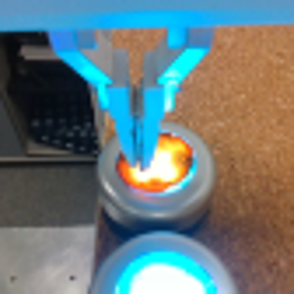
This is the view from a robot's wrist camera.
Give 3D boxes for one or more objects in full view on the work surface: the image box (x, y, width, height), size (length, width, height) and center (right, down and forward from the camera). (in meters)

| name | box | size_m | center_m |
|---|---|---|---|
| round silver metal container | [98, 122, 119, 109] | [0.066, 0.059, 0.037] | [0.006, 0.024, 0.214] |

